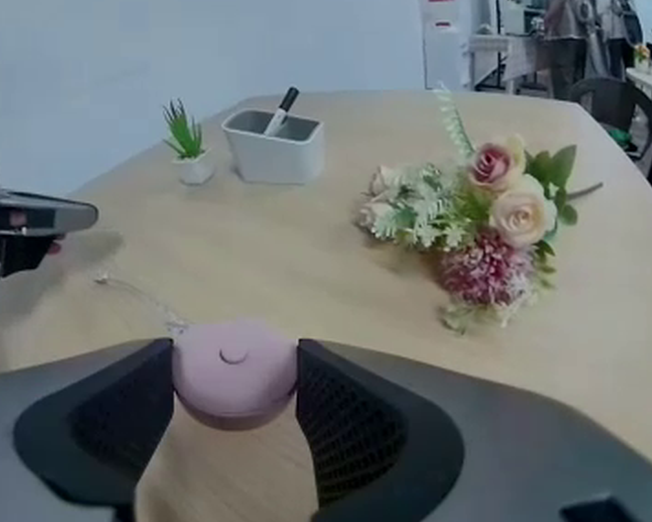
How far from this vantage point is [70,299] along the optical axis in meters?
0.22

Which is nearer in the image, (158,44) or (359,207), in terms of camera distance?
(359,207)

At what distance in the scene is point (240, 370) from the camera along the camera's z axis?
0.11 meters

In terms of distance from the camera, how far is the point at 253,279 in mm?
248

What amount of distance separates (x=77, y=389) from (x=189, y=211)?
1.074ft

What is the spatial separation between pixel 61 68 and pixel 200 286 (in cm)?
81.4

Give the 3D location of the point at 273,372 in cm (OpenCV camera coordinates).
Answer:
(-2.0, 4.7, 11.5)

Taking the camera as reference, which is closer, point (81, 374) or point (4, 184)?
point (81, 374)

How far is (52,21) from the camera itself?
314mm

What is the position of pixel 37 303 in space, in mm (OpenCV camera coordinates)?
(-328, 71, 216)

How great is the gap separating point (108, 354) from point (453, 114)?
23.2 centimetres

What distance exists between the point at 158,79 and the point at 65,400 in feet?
3.17

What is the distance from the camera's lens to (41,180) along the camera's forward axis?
0.50 metres

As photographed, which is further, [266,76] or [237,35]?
[266,76]

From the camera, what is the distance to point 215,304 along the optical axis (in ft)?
0.75

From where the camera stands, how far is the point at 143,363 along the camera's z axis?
0.266 feet

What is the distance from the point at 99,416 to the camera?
0.06 metres

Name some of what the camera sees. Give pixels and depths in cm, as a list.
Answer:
- pink case (233, 374): 11.0 cm
